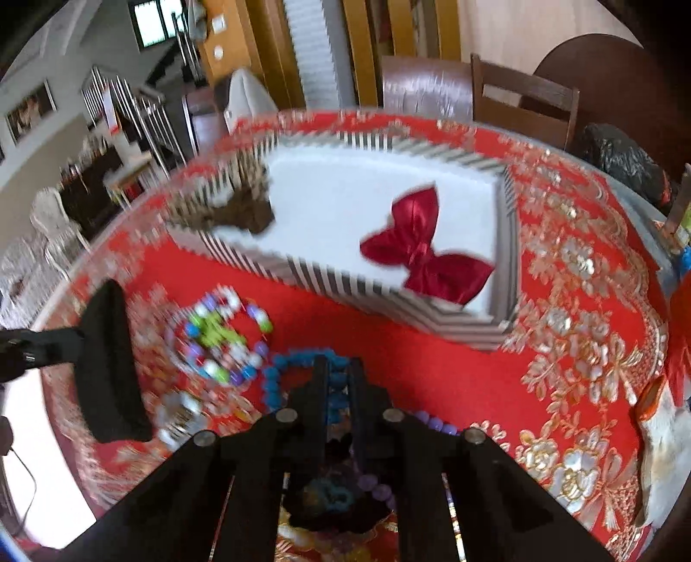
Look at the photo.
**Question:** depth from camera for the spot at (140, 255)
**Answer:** 28.5 centimetres.

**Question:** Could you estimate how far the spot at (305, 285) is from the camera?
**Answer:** 19.3 centimetres.

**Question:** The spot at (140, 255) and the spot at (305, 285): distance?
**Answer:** 26.1 centimetres.

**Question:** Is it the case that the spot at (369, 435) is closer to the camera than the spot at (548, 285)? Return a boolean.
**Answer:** True

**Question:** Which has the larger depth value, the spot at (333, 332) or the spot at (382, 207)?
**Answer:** The spot at (382, 207).

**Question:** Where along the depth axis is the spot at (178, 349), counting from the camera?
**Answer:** 18.7 centimetres.

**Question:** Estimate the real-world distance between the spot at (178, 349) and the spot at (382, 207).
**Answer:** 22.9 centimetres.

